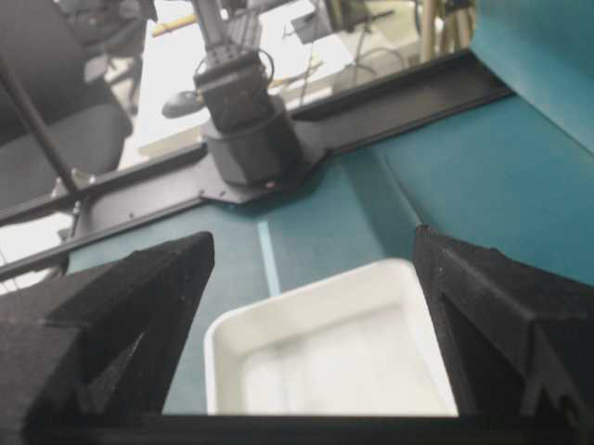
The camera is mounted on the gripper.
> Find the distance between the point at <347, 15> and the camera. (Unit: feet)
4.7 feet
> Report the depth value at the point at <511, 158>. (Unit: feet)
2.5 feet
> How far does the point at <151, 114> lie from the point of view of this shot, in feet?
4.4 feet
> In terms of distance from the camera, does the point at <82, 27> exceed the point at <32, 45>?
yep
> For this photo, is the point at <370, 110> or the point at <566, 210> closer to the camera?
the point at <566, 210>
